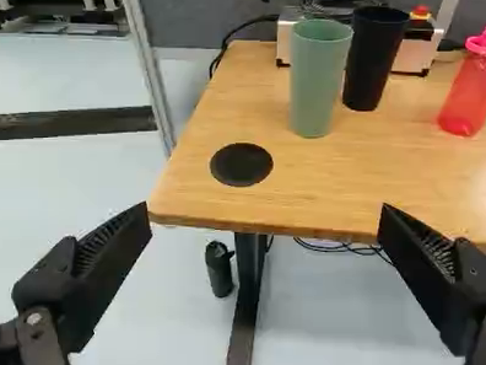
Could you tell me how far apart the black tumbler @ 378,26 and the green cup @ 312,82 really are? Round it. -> 14 cm
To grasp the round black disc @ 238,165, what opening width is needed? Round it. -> 9 cm
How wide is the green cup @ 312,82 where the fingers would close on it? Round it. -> 7 cm
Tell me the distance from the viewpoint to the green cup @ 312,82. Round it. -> 42 cm
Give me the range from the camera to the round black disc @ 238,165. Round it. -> 44 cm
